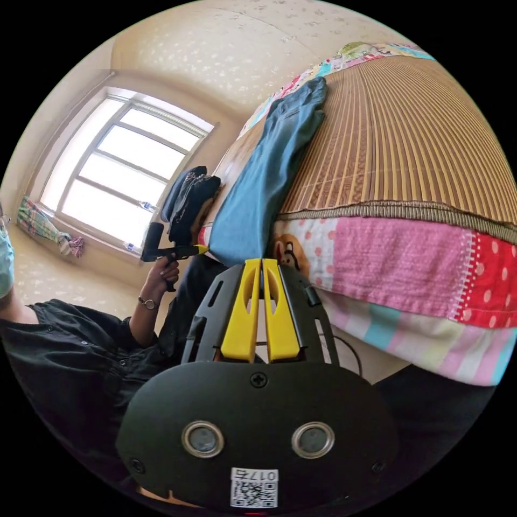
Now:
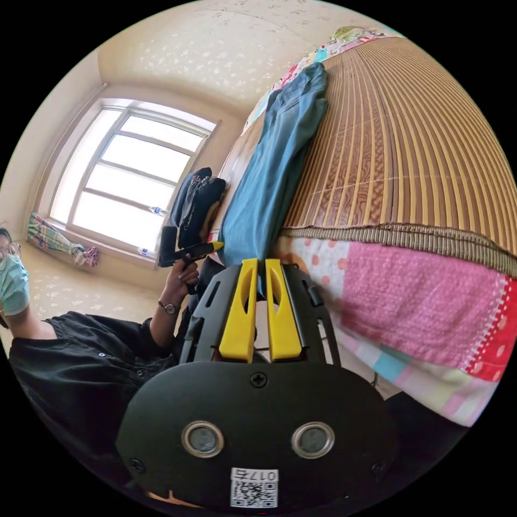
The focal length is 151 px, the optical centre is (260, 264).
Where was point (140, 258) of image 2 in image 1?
[125, 253]
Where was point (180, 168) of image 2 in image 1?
[173, 165]
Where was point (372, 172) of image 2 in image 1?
[355, 169]
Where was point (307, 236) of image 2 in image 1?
[301, 218]
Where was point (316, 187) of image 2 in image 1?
[310, 180]
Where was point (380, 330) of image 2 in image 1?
[368, 288]
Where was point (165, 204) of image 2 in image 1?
[155, 200]
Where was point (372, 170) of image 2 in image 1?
[356, 167]
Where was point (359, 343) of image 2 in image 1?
[349, 315]
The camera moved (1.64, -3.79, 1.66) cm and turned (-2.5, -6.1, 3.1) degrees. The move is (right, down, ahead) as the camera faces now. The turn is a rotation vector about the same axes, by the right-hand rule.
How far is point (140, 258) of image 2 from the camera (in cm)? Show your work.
In image 1: (125, 253)
Lens distortion: too large to triangulate
Depth by eye ≈ 137.1 cm
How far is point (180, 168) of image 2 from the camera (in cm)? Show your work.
In image 1: (173, 165)
Lens distortion: too large to triangulate
Depth by eye ≈ 150.6 cm
